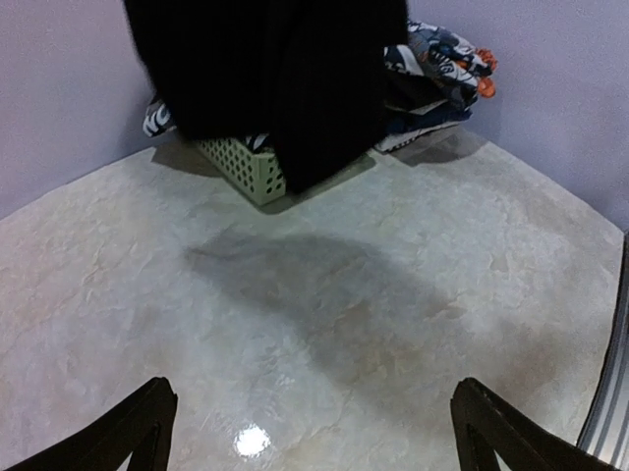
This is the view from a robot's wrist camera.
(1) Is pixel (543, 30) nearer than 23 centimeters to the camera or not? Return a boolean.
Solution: false
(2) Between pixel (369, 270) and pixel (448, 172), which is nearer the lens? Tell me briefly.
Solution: Going with pixel (369, 270).
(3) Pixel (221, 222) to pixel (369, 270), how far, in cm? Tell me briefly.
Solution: About 18.3 centimeters apart.
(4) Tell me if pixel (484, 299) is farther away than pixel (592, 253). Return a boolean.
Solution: false
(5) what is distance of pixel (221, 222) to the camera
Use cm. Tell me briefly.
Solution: The depth is 39.5 centimeters.
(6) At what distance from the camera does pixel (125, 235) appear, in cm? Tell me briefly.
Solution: Around 36.8 centimeters.
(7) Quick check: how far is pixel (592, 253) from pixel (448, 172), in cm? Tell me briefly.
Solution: It's about 28.2 centimeters.
